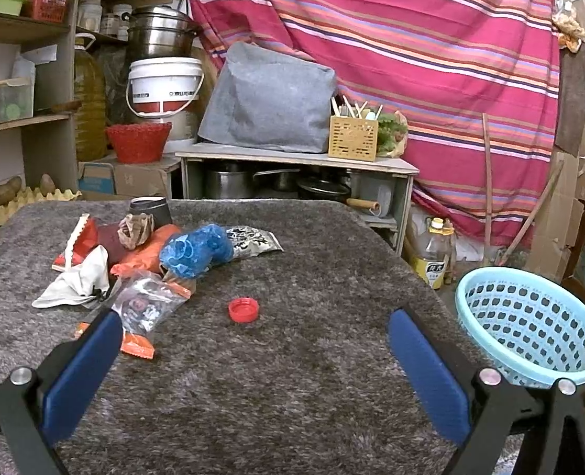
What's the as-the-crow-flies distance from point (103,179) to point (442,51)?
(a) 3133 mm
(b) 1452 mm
(b) 1452 mm

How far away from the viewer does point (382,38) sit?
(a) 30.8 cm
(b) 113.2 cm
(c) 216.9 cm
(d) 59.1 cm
(b) 113.2 cm

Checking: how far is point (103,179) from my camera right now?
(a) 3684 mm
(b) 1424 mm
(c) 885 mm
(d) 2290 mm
(c) 885 mm

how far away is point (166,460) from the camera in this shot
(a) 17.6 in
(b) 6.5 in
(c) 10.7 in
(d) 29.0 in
(b) 6.5 in

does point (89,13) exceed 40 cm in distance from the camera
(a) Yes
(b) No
(a) Yes

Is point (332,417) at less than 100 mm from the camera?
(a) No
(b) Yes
(a) No

